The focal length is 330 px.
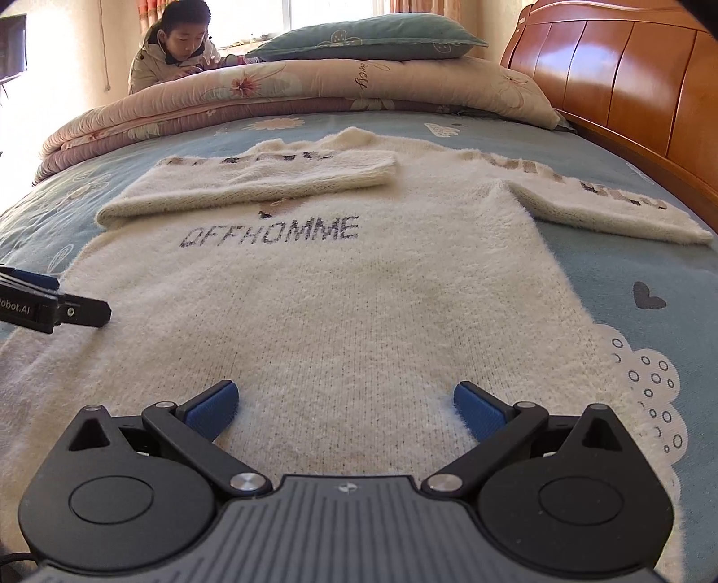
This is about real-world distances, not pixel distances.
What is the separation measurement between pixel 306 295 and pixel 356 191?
0.520ft

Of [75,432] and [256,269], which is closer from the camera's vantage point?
[75,432]

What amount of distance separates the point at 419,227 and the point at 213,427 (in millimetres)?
204

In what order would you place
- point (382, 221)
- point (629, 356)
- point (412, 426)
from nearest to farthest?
point (412, 426) < point (629, 356) < point (382, 221)

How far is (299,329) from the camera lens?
175mm

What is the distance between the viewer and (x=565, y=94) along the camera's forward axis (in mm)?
766

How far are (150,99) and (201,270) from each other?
0.959 m

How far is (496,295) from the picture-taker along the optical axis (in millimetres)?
187

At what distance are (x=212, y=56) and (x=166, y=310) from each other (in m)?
1.336

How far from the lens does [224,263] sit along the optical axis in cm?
22.6

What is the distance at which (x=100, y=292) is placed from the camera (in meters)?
0.212

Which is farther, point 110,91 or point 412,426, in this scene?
point 110,91

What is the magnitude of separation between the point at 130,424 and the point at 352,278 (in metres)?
0.154

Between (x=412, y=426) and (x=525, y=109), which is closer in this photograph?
(x=412, y=426)

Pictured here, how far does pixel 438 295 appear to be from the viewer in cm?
19.0

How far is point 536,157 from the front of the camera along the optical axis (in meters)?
0.468

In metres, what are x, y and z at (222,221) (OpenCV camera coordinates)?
(-0.114, -0.080, 0.285)

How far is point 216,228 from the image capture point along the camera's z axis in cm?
27.2

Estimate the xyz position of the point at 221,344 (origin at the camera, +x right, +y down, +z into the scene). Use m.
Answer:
(-0.066, 0.019, 0.168)

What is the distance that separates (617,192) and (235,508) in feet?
1.788

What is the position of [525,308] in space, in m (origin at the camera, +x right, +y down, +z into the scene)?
(0.105, 0.000, 0.178)

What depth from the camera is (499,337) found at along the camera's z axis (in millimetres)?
163

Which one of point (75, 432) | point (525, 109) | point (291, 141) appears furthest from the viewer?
point (525, 109)
